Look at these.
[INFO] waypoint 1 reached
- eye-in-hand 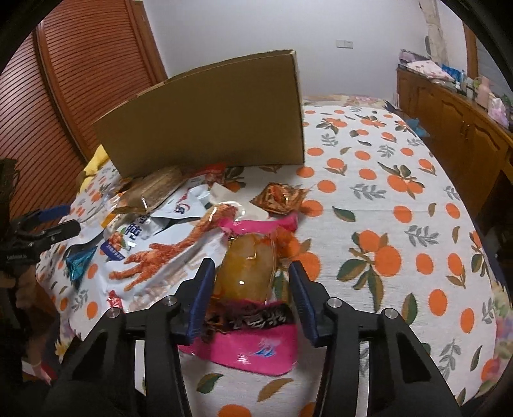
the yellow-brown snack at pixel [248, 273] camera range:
10.8 cm.
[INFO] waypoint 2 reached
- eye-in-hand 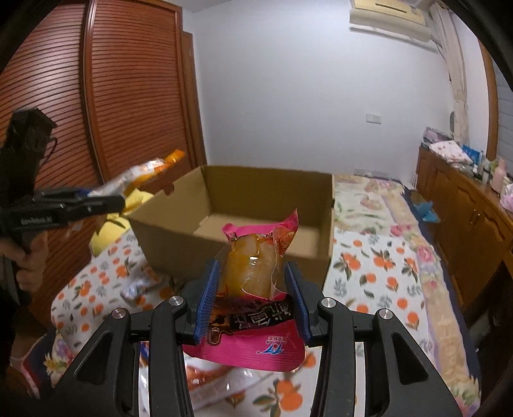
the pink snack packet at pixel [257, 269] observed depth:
10.8 cm.
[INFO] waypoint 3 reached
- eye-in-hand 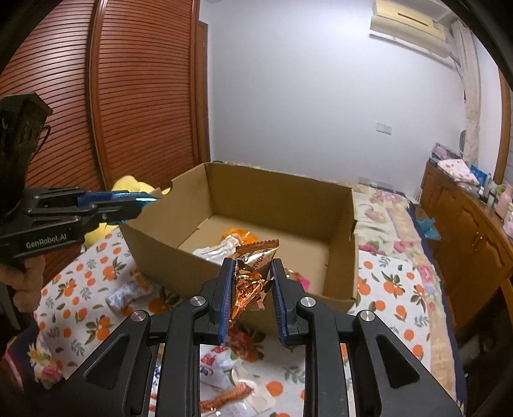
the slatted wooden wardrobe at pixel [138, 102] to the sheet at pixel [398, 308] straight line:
118.2 cm.
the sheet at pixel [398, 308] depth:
23.0 cm.
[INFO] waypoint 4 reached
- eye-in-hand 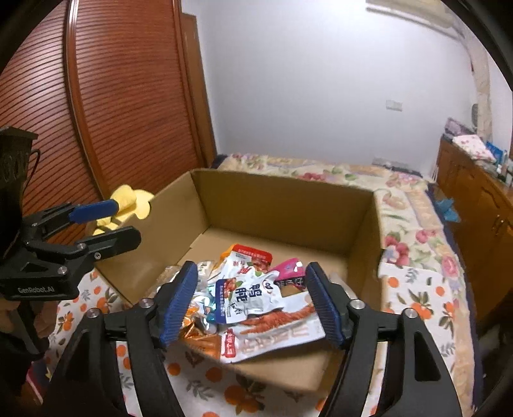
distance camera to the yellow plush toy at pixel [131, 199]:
61.1 cm.
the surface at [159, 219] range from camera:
28.9 cm.
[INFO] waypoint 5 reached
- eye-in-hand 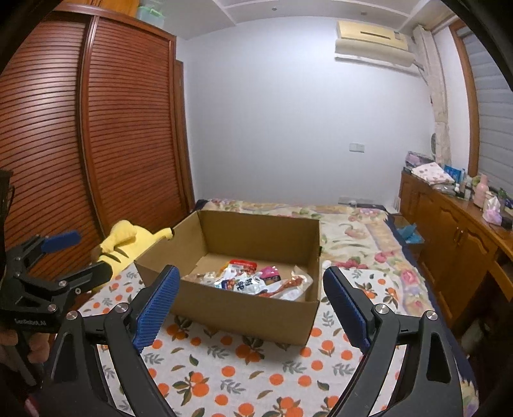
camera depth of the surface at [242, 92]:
188.1 cm.
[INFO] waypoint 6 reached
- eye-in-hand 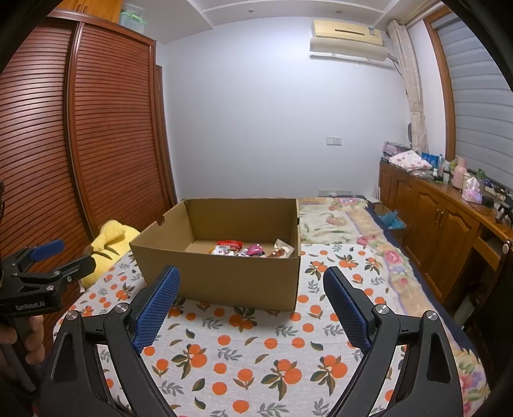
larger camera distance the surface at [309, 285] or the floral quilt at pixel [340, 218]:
The floral quilt at pixel [340, 218].
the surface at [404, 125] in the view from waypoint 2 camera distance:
143.8 cm.
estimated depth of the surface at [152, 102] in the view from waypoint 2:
89.6 cm.
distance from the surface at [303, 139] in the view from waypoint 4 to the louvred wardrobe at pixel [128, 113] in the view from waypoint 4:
164.6 cm.
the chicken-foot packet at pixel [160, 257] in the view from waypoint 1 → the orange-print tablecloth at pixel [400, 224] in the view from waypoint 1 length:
20.5 cm.
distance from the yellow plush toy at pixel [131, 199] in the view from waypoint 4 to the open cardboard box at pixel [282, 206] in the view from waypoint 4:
56.6 cm.
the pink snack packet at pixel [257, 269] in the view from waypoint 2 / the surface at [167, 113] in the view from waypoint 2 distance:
124.5 cm.
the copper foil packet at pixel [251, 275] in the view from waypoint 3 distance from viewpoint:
11.0 cm.
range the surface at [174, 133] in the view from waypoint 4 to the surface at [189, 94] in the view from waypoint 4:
27.8 cm.
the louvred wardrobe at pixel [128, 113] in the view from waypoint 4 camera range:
70.5 cm.
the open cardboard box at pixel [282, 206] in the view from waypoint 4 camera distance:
30.1 cm.
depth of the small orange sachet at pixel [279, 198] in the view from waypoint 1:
16.2 cm.
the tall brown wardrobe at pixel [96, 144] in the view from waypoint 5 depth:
66.5 cm.
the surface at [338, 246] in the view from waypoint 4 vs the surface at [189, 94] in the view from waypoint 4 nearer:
The surface at [338, 246] in the view from waypoint 4.
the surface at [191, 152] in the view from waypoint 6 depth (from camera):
225.6 cm.
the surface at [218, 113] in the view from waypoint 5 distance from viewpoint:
204.5 cm.
